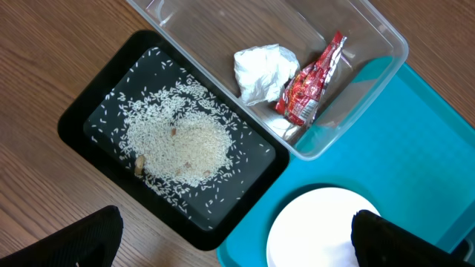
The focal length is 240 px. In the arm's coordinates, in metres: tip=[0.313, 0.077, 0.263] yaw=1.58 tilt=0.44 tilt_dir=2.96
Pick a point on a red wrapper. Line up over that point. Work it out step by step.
Red wrapper: pixel (297, 104)
Where the gripper would land: (221, 152)
Error right in the image ≈ 0.105 m
Error up in the image ≈ 0.071 m
Image right, in the arm's axes = (cos(yaw), sin(yaw)) = (cos(1.58), sin(1.58)) = (-0.009, 1.000)
Image up, in the arm's axes = (-sin(yaw), cos(yaw)) = (-1.000, -0.009)
Move = error right × image right + error up × image up = 0.105 × (-0.009, 1.000) + 0.071 × (-1.000, -0.009) = (-0.072, 0.104) m
Target = tip + move = (0.313, 0.077) + (-0.072, 0.104) = (0.241, 0.181) m
Distance to move = √((-0.072)² + 0.104²) = 0.126 m
Lined up already (within 0.02 m)? 0.126 ≥ 0.02, so no
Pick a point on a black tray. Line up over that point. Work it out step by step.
Black tray: pixel (205, 230)
Where the gripper would land: (221, 152)
Error right in the image ≈ -0.024 m
Error up in the image ≈ -0.119 m
Image right, in the arm's axes = (cos(yaw), sin(yaw)) = (cos(1.58), sin(1.58)) = (-0.009, 1.000)
Image up, in the arm's axes = (-sin(yaw), cos(yaw)) = (-1.000, -0.009)
Move = error right × image right + error up × image up = -0.024 × (-0.009, 1.000) + (-0.119) × (-1.000, -0.009) = (0.119, -0.023) m
Target = tip + move = (0.313, 0.077) + (0.119, -0.023) = (0.432, 0.054) m
Distance to move = √(0.119² + (-0.023)²) = 0.121 m
Lined up already (within 0.02 m)? 0.121 ≥ 0.02, so no
